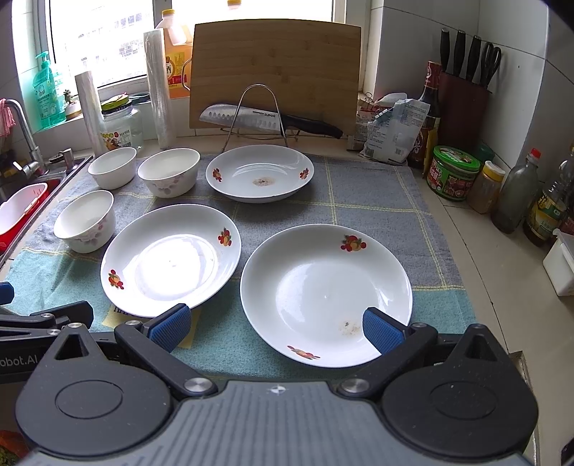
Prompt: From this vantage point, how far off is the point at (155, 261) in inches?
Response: 12.6 in

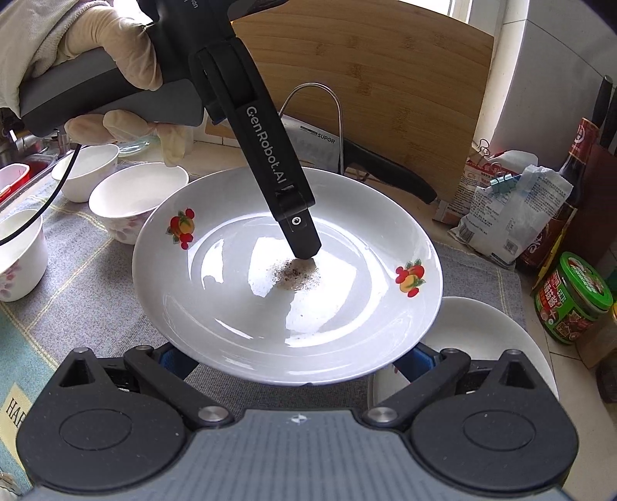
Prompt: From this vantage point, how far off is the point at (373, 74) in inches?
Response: 11.4 in

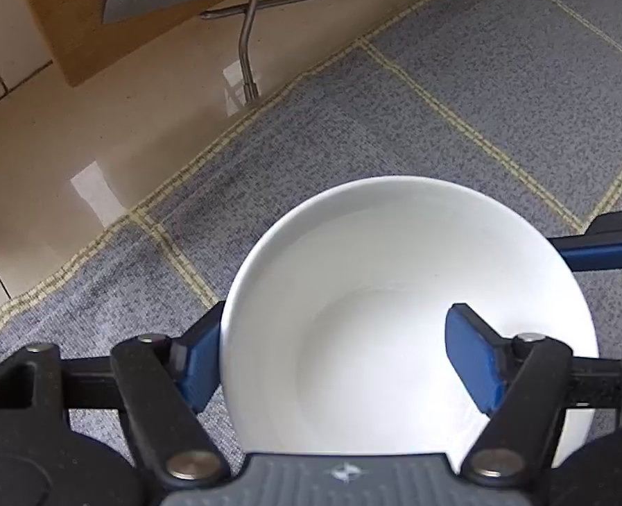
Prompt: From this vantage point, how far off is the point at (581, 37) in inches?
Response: 11.3 in

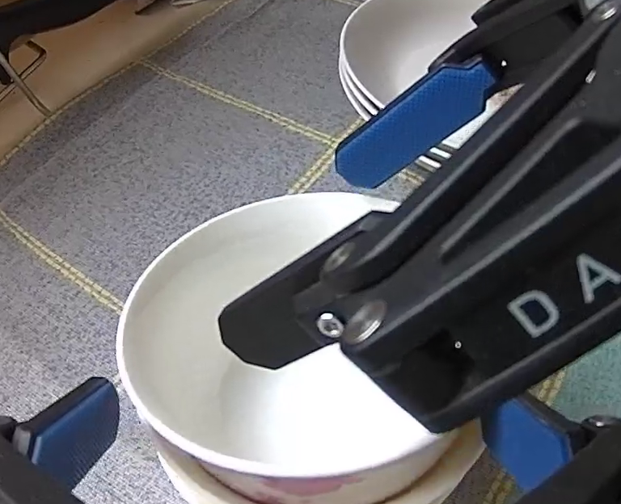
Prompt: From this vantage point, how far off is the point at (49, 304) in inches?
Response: 10.7 in

